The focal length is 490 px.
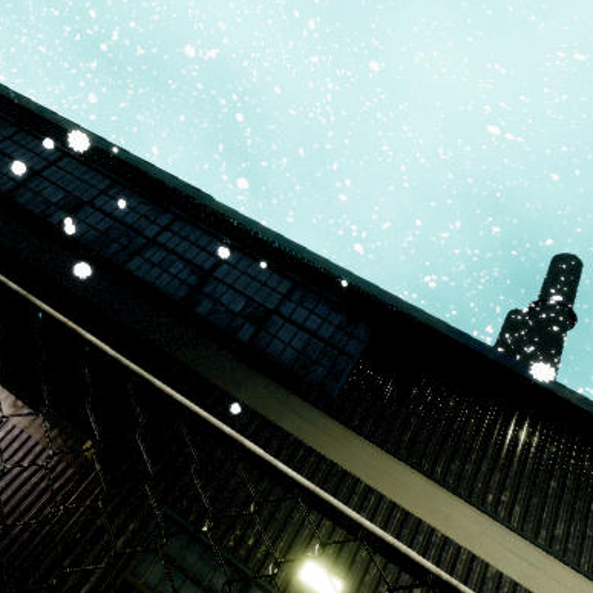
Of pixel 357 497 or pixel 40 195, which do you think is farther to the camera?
pixel 40 195

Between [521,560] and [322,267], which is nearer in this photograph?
[521,560]

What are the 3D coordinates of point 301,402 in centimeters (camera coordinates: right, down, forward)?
(5, 139, 667)

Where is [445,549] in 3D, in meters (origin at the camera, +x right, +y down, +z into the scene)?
(1.69, 2.87, 5.88)

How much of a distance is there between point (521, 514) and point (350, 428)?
226cm

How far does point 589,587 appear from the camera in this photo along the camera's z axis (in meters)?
5.85

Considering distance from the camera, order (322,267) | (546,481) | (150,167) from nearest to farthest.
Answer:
(546,481)
(322,267)
(150,167)

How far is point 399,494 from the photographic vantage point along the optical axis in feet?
20.2

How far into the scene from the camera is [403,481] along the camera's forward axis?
6250 millimetres

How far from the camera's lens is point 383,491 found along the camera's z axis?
6.16 m

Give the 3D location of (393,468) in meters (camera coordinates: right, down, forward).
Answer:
(1.20, 2.12, 6.33)

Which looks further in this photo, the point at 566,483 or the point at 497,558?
the point at 566,483

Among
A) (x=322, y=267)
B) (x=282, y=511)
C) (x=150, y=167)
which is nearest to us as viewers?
(x=282, y=511)

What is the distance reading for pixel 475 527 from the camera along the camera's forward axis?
6053 millimetres

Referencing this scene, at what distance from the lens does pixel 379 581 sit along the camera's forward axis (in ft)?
18.4

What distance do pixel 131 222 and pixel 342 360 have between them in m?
4.26

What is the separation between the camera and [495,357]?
731 cm

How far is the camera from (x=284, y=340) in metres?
7.34

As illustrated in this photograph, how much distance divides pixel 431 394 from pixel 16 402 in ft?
17.6

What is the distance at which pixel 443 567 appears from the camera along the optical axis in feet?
18.9

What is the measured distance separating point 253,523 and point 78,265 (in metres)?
3.47

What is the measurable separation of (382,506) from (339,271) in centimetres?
342

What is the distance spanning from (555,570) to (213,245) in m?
6.34
